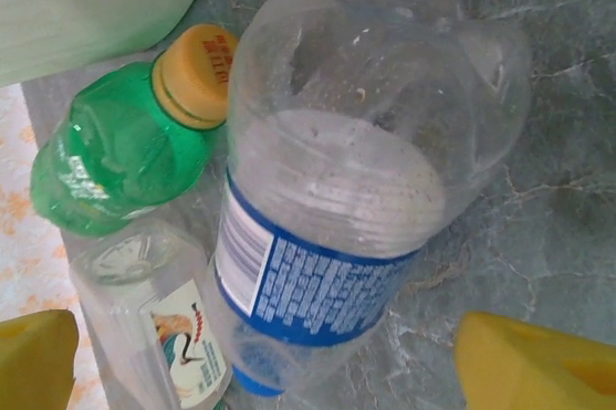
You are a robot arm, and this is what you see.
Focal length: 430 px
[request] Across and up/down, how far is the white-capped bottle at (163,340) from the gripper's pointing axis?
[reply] left by 5.0cm; down by 9.3cm
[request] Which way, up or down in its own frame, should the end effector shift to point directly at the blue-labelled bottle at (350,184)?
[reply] up
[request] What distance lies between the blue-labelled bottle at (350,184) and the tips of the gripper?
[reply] 3.7cm
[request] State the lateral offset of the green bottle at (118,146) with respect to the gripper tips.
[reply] left by 5.5cm
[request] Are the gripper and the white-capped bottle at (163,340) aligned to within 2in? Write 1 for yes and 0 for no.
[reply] 0
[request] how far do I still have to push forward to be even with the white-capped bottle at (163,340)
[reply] 8.2cm
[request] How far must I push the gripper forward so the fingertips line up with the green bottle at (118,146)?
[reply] 7.9cm
